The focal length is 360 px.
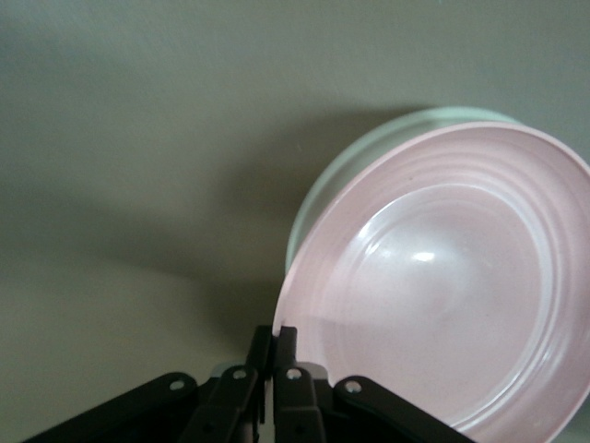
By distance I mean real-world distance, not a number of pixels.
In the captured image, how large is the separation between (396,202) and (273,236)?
0.329ft

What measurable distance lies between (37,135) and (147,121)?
6.1 cm

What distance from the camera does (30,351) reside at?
242mm

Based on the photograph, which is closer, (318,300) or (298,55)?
(318,300)

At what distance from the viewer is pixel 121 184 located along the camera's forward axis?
0.709 ft

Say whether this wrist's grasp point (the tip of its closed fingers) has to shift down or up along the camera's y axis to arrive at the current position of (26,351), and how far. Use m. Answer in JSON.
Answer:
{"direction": "down", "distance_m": 0.023}

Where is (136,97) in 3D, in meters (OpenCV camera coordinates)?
(-0.092, -0.073, 0.202)

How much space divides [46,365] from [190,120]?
0.652 ft

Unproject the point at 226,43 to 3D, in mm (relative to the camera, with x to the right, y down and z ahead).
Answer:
(-40, -102, 200)

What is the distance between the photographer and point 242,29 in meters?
0.20

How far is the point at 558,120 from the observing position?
0.24 metres

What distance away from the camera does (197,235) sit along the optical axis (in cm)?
23.2

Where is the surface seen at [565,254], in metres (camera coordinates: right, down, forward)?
(0.133, 0.014, 0.177)

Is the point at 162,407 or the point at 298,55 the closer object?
the point at 162,407

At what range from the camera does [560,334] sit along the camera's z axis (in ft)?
0.60

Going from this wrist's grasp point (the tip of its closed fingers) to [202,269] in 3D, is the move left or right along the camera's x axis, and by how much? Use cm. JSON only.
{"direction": "left", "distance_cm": 5.4}

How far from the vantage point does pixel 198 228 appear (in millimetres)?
231

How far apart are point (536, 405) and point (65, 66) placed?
12.15 inches

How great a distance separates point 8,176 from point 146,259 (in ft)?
0.29

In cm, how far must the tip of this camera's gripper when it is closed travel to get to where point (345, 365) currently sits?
3.8

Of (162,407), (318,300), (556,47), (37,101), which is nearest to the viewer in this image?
(162,407)

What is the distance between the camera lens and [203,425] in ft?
0.28

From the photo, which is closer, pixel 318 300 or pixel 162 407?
pixel 162 407

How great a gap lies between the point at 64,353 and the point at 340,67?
0.26 m

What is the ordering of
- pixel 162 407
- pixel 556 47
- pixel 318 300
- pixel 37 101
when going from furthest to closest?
pixel 556 47 > pixel 37 101 > pixel 318 300 > pixel 162 407

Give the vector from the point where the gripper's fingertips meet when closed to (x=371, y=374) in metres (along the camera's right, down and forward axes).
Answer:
(0.048, 0.014, 0.018)

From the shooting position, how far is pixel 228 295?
9.77 inches
